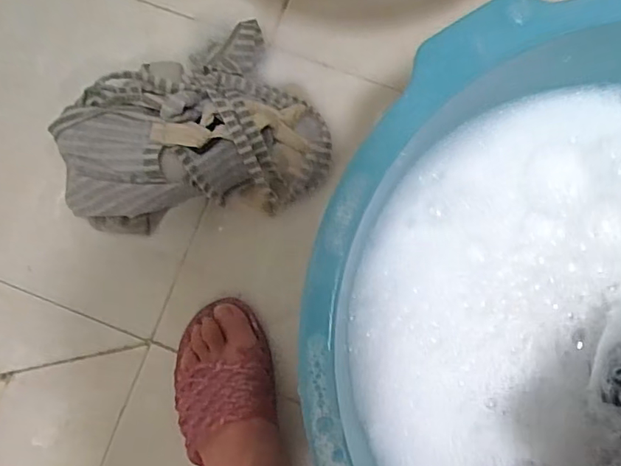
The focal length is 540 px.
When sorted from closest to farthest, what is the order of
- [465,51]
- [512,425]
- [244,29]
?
1. [465,51]
2. [512,425]
3. [244,29]

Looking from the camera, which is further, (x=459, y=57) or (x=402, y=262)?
(x=402, y=262)

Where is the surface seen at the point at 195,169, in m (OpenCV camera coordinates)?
(-0.094, -0.052, 0.441)

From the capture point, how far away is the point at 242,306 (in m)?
0.479

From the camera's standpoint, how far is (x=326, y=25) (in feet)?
1.666

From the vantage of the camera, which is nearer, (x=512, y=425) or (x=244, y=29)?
(x=512, y=425)

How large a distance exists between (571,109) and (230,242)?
0.973 feet

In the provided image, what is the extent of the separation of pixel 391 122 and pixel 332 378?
144 mm

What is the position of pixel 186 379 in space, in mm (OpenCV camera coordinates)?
(-105, 125, 458)

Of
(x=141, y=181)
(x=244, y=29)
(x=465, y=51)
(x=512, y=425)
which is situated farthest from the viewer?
(x=244, y=29)

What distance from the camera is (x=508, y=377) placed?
359 millimetres

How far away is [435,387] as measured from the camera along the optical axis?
36.1 cm

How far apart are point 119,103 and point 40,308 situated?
8.02 inches

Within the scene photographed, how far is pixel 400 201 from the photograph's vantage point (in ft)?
1.219

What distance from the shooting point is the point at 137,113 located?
1.401ft

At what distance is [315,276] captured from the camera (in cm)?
29.0

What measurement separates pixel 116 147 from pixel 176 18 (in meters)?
0.163

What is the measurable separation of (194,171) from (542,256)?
0.271 m

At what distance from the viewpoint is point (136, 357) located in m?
0.487

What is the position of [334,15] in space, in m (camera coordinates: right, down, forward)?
(0.023, -0.206, 0.509)

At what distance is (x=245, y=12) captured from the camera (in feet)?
1.678

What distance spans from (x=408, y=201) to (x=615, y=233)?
13.8 centimetres

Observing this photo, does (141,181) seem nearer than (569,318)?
No
